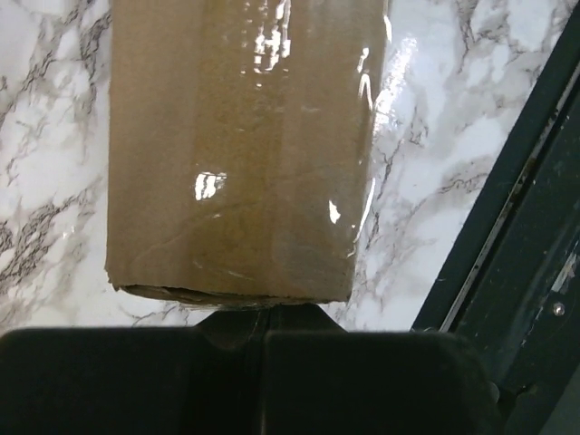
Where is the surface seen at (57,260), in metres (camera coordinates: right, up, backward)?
(-0.175, -0.029, -0.262)

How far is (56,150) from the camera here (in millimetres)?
249

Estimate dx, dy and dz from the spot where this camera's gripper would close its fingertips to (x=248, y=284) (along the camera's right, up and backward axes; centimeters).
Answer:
(-0.6, 0.1, 4.8)

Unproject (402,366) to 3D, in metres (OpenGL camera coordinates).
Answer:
(0.010, -0.013, -0.031)

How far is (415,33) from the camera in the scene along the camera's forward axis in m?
0.26

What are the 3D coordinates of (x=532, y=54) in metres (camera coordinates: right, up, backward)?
(0.185, 0.129, -0.270)

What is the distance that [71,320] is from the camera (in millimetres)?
271

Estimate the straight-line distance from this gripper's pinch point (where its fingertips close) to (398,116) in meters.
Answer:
0.18

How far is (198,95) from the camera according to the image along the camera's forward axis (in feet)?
0.32

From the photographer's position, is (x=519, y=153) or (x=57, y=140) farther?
(x=519, y=153)

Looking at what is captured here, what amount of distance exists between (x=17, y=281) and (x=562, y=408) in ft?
1.57

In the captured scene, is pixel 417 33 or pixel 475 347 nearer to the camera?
pixel 417 33

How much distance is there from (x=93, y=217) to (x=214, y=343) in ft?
0.85

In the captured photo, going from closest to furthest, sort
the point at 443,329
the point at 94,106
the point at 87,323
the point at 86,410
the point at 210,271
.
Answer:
1. the point at 86,410
2. the point at 210,271
3. the point at 94,106
4. the point at 87,323
5. the point at 443,329

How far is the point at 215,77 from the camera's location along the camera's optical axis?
98 mm

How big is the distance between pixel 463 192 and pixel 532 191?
0.204 ft

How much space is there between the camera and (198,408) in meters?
0.04

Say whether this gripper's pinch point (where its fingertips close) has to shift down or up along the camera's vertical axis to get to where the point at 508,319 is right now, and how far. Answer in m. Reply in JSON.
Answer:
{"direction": "down", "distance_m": 0.067}

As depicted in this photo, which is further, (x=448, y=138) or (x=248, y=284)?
(x=448, y=138)

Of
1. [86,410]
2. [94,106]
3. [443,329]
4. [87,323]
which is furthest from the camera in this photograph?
[443,329]

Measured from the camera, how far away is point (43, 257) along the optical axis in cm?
26.0

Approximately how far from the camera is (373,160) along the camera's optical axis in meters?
0.27

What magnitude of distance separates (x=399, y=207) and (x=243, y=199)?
20.6 centimetres

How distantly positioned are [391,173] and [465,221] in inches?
2.98

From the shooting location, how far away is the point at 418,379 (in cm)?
3.0

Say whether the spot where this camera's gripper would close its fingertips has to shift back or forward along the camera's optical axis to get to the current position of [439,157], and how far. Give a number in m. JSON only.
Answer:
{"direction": "forward", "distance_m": 0.128}

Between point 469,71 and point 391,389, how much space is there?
0.30 metres
